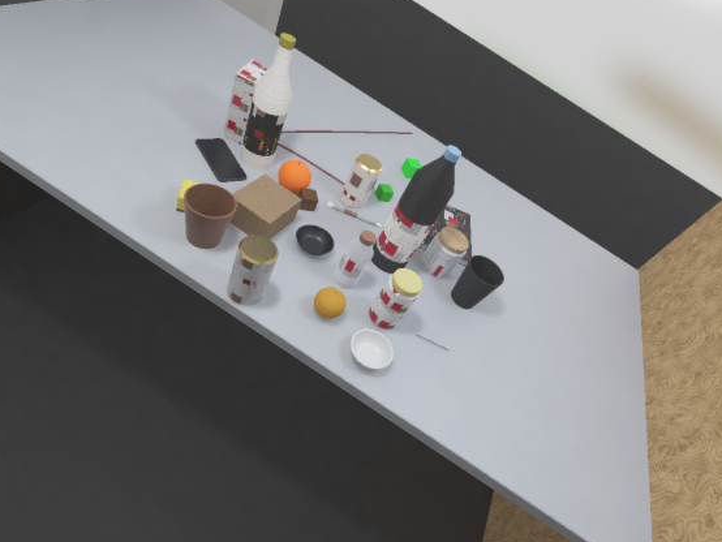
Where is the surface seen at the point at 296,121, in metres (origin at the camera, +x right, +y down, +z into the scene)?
(-0.179, -0.414, 1.299)

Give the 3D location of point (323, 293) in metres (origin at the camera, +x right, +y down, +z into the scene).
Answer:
(-0.068, 0.042, 0.861)

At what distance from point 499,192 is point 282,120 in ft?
2.55

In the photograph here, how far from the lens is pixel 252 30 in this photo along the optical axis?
1554 millimetres

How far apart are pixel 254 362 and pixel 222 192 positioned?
771 mm

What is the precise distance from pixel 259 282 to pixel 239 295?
0.169ft

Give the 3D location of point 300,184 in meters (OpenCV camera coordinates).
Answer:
(-0.137, -0.196, 1.056)

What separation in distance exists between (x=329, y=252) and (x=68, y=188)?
48.9cm

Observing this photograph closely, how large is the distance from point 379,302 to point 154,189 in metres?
0.50

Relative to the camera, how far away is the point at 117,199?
2.927 ft

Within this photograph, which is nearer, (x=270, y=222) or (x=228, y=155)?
(x=270, y=222)

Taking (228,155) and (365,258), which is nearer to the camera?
(365,258)

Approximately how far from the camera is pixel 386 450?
1.47 meters

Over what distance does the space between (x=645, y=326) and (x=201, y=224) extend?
1193mm

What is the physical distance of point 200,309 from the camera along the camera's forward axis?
1559 millimetres

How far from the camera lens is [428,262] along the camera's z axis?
3.519 ft

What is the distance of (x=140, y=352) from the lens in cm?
139.3

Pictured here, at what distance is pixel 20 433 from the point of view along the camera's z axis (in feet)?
3.80

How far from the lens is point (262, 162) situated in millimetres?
1090

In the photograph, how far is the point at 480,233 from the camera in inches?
50.57

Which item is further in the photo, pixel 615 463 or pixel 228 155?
pixel 228 155
